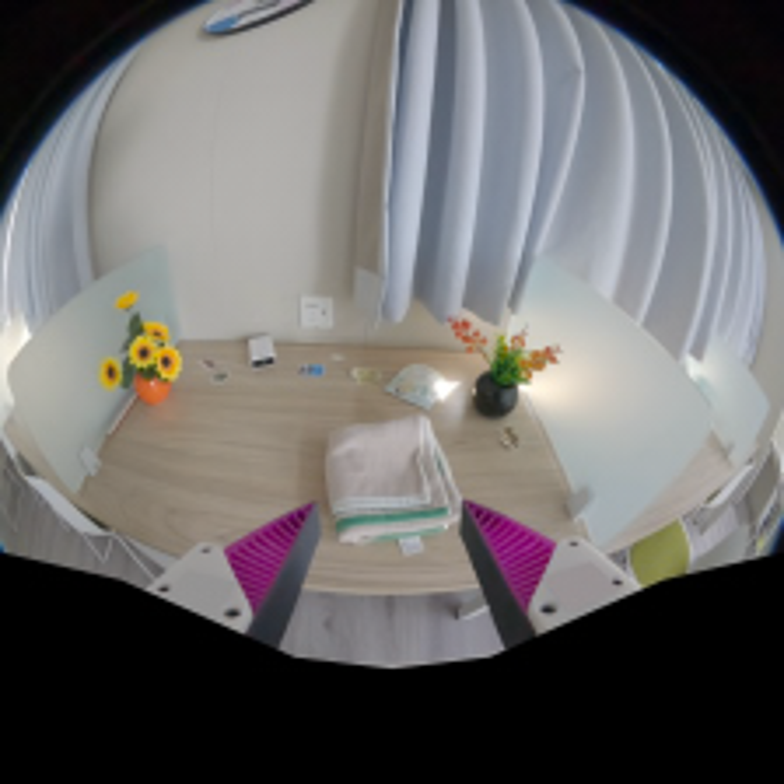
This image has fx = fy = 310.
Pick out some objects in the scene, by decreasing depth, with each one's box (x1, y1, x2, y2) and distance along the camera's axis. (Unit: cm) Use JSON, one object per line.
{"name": "white wall socket", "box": [301, 298, 332, 329], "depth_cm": 76.1}
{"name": "small white box", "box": [248, 332, 276, 368], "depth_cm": 72.3}
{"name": "black flower vase", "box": [472, 371, 518, 416], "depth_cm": 61.3}
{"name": "orange flower pot", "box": [133, 374, 172, 406], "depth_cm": 52.8}
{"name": "yellow sunflower", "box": [158, 346, 182, 382], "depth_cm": 50.2}
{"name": "yellow sunflower", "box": [144, 322, 168, 343], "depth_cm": 50.1}
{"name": "yellow sunflower", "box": [130, 336, 158, 368], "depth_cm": 44.6}
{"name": "folded white towel", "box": [326, 413, 462, 542], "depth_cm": 44.6}
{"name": "frosted glass divider", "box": [522, 262, 710, 550], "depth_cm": 38.1}

